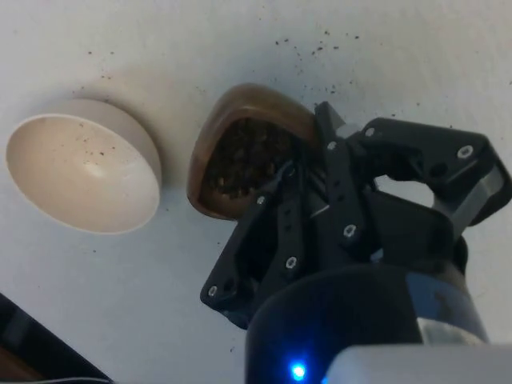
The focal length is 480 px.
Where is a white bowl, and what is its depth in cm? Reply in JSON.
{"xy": [81, 168], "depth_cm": 42.9}
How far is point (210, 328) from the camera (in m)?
0.60
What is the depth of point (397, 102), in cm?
35.6
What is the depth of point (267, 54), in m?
0.34
